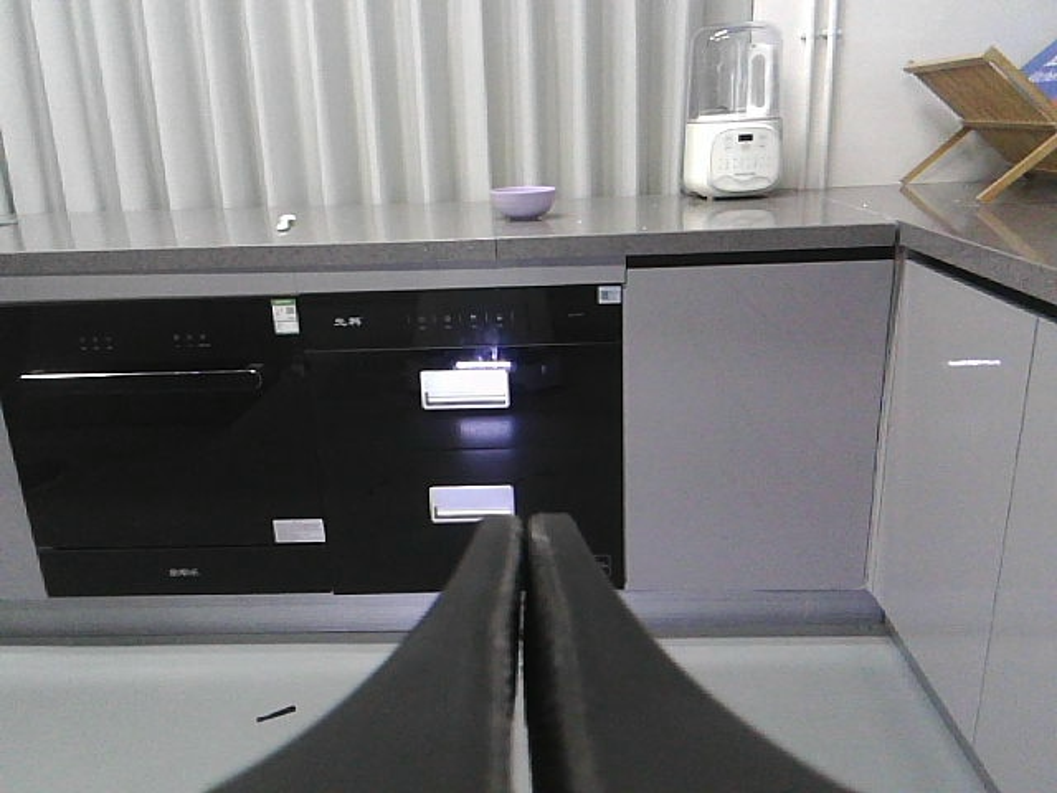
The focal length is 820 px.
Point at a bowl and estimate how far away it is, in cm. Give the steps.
Location: (526, 202)
Edges: (492, 202), (552, 202)
Size in the image = 552 - 492 = 60 px
Real size ≈ 11.6 cm
Distance from the camera = focal length × real size / size in the image = 820 × 11.6 / 60 = 158.5 cm
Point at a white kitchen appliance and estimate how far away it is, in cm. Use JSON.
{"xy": [732, 147], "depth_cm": 174.9}
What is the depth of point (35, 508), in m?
1.615
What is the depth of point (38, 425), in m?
1.558
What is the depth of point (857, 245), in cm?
137.3
